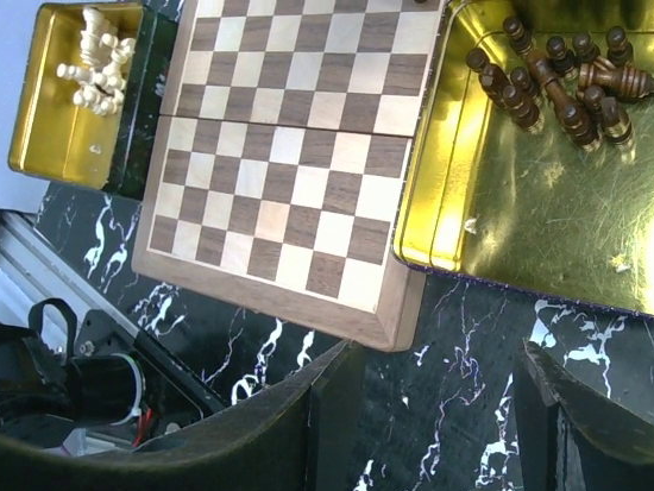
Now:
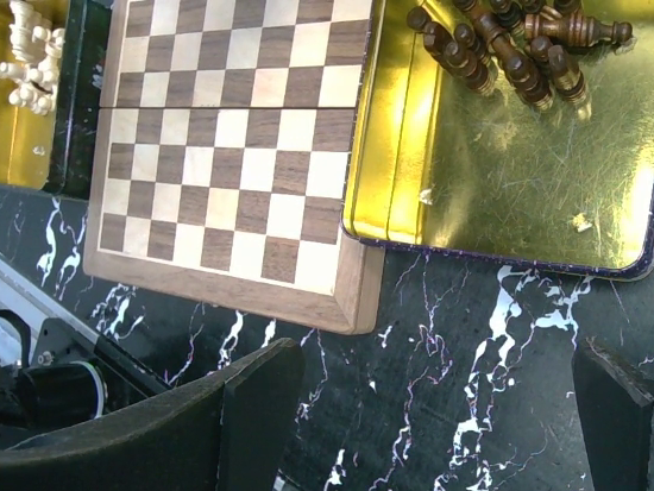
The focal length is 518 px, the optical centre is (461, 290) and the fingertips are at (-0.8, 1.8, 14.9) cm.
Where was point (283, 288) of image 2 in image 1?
[327, 302]
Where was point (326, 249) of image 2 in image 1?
[371, 268]
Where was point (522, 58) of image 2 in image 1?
[575, 105]
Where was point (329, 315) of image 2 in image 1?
[370, 332]
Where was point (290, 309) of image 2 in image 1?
[332, 323]
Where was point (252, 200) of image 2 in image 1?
[302, 215]
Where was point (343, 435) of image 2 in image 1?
[373, 446]
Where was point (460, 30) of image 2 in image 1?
[517, 73]
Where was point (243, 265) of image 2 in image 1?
[288, 277]
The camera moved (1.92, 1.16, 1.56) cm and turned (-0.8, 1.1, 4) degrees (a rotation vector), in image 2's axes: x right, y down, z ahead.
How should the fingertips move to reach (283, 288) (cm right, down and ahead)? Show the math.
Same point in image 1: (327, 302)
Lens distortion: small
Without the rotation = (327, 302) rotated by (0.8, -1.1, -4) degrees = (317, 305)
Shift in x = 317 - 283 = 34 px
Pixels from centre = 317 - 461 = -144 px
Depth = (focal length * move right - pixels from centre * move ahead) / shift = (518 * 1.92 - (-144) * 1.56) / 34 = (994.56 - (-224.64)) / 34 = 1219.2 / 34 = 35.9 cm
Right of the camera = (x - centre x) * depth / focal length = (283 - 461) * 35.9 / 518 = -12.3 cm
Down from the camera = (y - centre y) * depth / focal length = (288 - 290) * 35.9 / 518 = -0.1 cm
From the fingertips = (right, down, depth) - fingertips = (-12.3, -0.1, 35.9) - (-0.8, 1.8, 14.9) = (-11.5, -1.9, 21.0) cm
Between the fingers? no
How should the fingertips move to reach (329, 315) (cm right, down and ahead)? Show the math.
Same point in image 1: (370, 332)
Lens distortion: small
Without the rotation = (370, 332) rotated by (0.8, -1.1, -4) degrees = (363, 331)
Shift in x = 363 - 329 = 34 px
Pixels from centre = 363 - 461 = -98 px
Depth = (focal length * move right - pixels from centre * move ahead) / shift = (518 * 1.92 - (-98) * 1.56) / 34 = (994.56 - (-152.88)) / 34 = 1147.44 / 34 = 33.7 cm
Right of the camera = (x - centre x) * depth / focal length = (329 - 461) * 33.7 / 518 = -8.6 cm
Down from the camera = (y - centre y) * depth / focal length = (315 - 290) * 33.7 / 518 = 1.6 cm
From the fingertips = (right, down, depth) - fingertips = (-8.6, 1.6, 33.7) - (-0.8, 1.8, 14.9) = (-7.8, -0.2, 18.8) cm
Between the fingers? no
